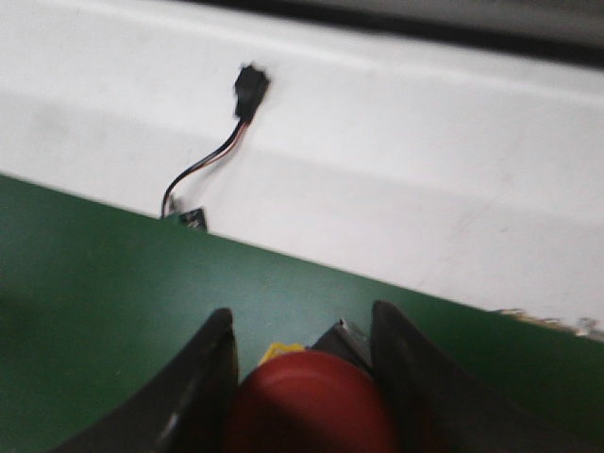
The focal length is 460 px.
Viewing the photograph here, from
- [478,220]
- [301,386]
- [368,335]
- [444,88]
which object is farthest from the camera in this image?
[444,88]

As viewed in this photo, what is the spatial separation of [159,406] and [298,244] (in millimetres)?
240

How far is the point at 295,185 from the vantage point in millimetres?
326

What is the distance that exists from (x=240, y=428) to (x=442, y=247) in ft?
0.75

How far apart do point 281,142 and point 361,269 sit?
4.33 inches

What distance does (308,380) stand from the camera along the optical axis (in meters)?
0.09

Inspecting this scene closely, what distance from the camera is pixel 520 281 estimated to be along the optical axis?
0.28 m

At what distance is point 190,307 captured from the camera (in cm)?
24.9

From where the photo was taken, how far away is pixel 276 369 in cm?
9.3

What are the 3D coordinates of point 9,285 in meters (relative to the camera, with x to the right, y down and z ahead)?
(-0.175, 0.041, 0.276)

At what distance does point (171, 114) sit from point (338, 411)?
32.1 cm

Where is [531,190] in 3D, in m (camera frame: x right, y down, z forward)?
(0.142, -0.017, 0.292)

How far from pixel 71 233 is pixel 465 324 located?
224 mm

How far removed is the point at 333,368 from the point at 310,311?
0.14 m

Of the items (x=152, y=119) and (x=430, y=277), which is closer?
(x=430, y=277)

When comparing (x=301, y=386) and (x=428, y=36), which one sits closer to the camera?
(x=301, y=386)

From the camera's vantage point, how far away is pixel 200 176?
0.34 meters

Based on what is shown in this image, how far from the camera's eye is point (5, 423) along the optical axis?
0.840 feet

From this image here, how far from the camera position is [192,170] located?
332 millimetres

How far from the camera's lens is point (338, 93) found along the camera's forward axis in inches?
13.26

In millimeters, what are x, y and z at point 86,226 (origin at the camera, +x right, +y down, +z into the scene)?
(-129, 6, 274)

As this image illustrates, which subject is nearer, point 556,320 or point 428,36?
point 556,320

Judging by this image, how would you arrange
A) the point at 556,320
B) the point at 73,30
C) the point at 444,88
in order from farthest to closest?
the point at 73,30 > the point at 444,88 > the point at 556,320
